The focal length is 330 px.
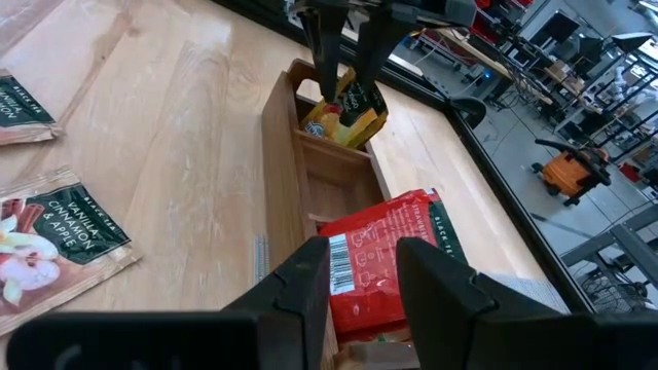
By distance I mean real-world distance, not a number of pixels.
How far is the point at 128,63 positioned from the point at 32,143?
116 millimetres

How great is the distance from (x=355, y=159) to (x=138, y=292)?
6.67 inches

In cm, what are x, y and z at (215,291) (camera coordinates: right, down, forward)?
(-6.4, 5.7, 18.3)

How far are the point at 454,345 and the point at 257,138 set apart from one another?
0.831 feet

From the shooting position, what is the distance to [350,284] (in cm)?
15.8

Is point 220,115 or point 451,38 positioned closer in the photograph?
point 220,115

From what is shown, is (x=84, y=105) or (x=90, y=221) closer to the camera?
(x=90, y=221)

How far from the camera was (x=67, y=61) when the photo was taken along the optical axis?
238 mm

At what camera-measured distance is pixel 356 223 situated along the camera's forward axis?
17.6cm

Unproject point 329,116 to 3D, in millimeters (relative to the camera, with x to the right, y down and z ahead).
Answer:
(-1, -57, 269)

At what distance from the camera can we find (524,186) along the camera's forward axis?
3069 mm

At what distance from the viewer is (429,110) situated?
59.4 cm

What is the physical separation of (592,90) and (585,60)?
0.34 metres

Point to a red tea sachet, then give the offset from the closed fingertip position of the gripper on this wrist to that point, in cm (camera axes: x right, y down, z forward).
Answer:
(386, 252), offset (1.6, 1.3, 5.1)

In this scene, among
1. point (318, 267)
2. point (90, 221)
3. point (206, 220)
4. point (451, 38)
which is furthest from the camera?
point (451, 38)

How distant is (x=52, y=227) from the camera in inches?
6.22

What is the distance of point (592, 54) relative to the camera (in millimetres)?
3539

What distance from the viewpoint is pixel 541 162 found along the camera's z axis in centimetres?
367.4
